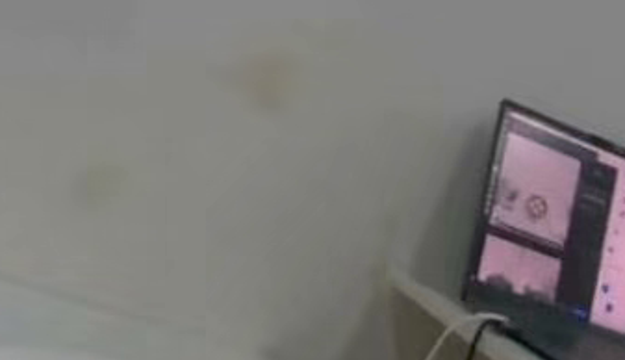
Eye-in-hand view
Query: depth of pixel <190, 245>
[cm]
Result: about 73.8 cm
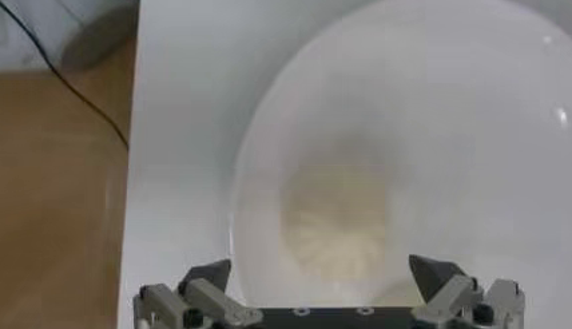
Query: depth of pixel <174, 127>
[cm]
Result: about 30.9 cm
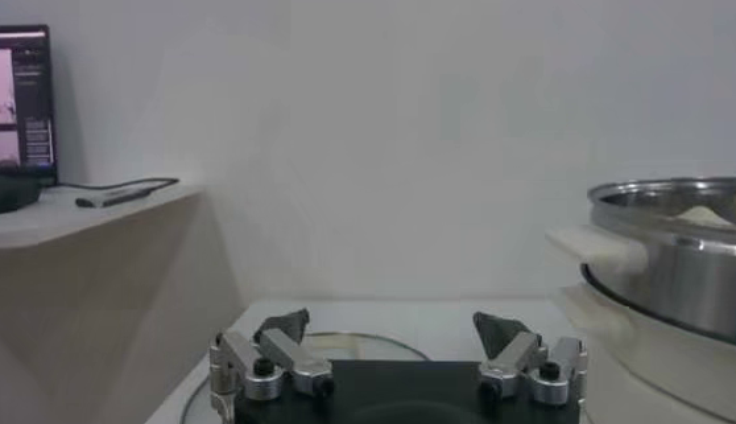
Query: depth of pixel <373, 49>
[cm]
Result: about 66.8 cm
